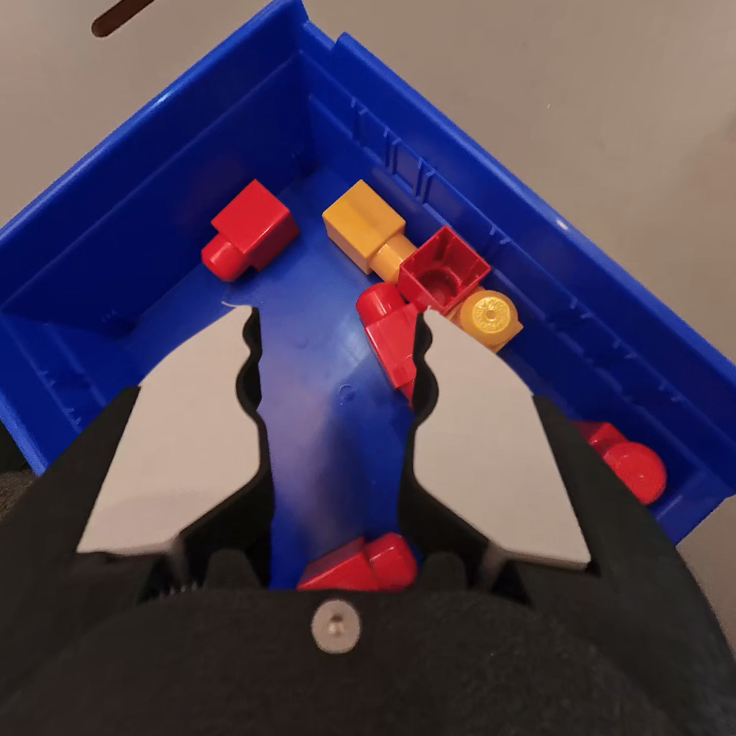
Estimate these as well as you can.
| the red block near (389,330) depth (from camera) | 8.8 inches |
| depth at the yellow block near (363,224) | 9.1 inches |
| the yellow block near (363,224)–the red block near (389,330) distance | 2.5 inches |
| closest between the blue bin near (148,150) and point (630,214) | The blue bin near (148,150) |
